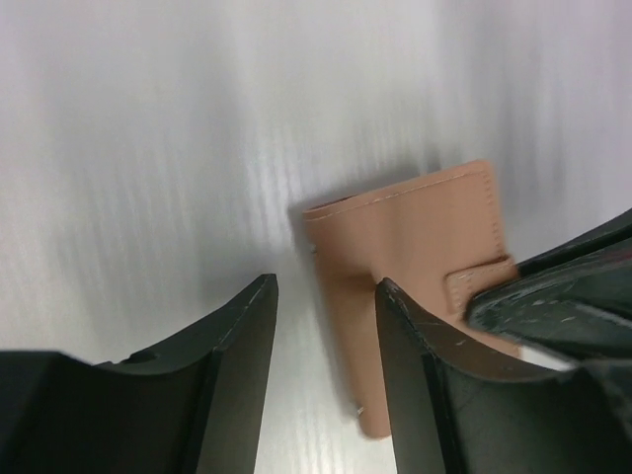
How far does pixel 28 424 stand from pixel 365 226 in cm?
12.0

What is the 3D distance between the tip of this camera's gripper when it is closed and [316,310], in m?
0.018

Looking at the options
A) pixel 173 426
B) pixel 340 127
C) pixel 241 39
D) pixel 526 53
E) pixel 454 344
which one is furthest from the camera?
pixel 526 53

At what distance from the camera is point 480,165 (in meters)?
0.154

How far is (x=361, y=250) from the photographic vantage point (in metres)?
0.145

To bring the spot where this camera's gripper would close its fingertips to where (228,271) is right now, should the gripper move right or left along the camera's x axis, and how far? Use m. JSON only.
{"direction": "left", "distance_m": 0.036}

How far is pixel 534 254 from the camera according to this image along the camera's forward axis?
0.221 m

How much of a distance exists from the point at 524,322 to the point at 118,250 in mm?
154

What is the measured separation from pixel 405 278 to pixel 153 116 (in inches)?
4.29

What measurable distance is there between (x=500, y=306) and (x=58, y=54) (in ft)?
0.580

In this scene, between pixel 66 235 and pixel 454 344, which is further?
pixel 66 235

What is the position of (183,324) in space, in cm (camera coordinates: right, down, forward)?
(-5.0, 3.1, 14.0)

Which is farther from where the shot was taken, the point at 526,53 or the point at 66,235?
the point at 526,53

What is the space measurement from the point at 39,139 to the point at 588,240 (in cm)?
19.4

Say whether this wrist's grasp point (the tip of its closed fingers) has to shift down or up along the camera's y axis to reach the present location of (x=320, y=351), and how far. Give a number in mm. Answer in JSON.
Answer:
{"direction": "down", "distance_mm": 30}

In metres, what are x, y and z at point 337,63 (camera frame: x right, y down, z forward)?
(0.006, -0.069, 0.153)

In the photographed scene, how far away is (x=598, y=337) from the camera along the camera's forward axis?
5.68 inches

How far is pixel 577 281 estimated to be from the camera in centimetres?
14.2

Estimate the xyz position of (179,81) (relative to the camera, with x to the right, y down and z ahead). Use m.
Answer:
(-0.048, -0.053, 0.129)

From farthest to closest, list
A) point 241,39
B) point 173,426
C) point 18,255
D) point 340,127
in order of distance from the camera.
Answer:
point 340,127, point 241,39, point 18,255, point 173,426

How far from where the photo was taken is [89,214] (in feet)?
0.402

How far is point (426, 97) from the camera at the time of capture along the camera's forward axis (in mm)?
174

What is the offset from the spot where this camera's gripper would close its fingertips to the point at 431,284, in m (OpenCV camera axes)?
(0.044, 0.000, 0.008)

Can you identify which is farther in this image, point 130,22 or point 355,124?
point 355,124

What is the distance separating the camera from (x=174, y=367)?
0.063 m

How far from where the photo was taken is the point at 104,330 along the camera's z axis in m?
0.129

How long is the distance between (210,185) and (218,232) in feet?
0.057
